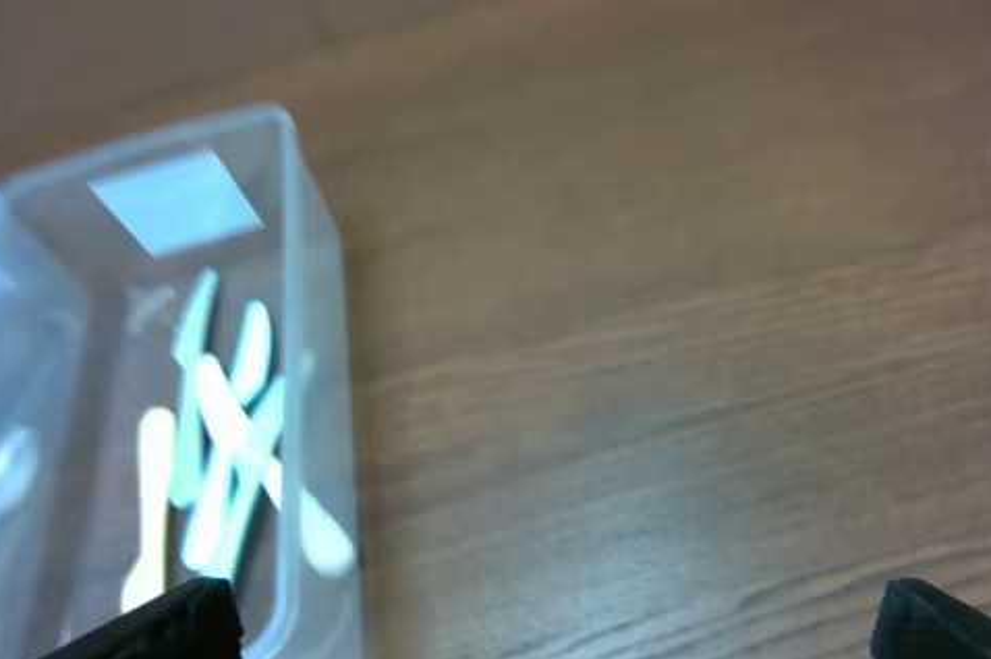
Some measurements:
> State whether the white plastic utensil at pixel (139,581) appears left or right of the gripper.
left
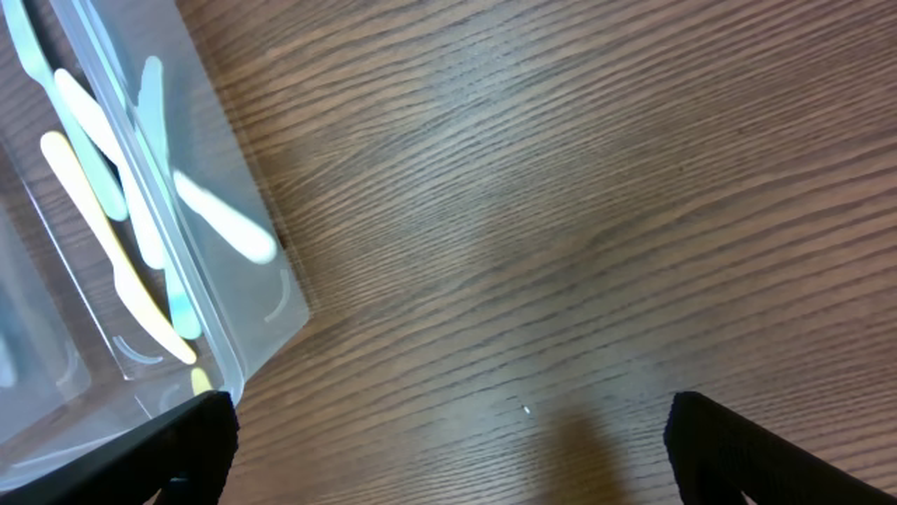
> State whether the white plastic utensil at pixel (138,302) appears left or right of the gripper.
left
